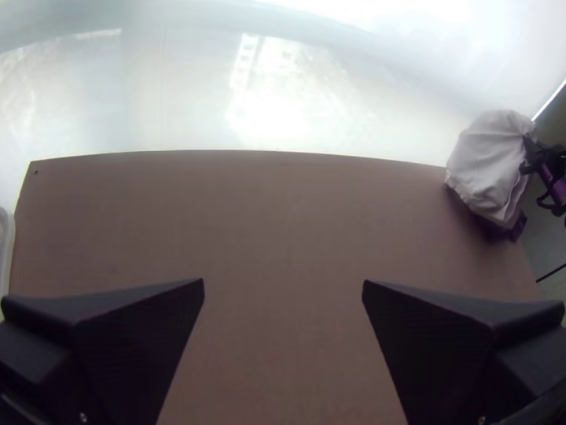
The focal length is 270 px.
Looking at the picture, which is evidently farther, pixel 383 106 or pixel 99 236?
pixel 383 106

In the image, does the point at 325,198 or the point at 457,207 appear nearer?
the point at 325,198

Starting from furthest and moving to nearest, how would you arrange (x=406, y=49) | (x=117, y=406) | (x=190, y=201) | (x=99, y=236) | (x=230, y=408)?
(x=406, y=49) → (x=190, y=201) → (x=99, y=236) → (x=230, y=408) → (x=117, y=406)

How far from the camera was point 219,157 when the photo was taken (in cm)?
42.0

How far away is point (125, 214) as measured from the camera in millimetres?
319

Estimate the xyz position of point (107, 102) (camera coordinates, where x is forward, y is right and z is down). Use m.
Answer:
(0.418, -0.343, -0.217)

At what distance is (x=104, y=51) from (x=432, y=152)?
37.13 inches

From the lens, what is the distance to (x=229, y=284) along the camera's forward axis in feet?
1.03

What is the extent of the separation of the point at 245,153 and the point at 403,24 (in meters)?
0.45

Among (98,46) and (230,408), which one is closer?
(230,408)

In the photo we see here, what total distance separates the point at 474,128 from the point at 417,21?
303 millimetres

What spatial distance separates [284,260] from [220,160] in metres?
0.19

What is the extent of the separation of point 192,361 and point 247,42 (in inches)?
19.88

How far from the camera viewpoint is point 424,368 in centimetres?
6.1

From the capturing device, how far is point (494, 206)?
501 millimetres

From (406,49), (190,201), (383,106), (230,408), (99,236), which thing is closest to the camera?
(230,408)

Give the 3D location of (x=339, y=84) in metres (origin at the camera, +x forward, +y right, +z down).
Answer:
(0.544, 0.124, -0.283)

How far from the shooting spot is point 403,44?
18.87 inches

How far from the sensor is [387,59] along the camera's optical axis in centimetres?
51.0

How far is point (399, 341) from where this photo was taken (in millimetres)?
76

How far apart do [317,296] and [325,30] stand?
0.47 metres

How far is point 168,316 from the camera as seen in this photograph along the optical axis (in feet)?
0.25

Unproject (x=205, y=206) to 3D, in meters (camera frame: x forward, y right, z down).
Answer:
(0.364, -0.107, -0.008)
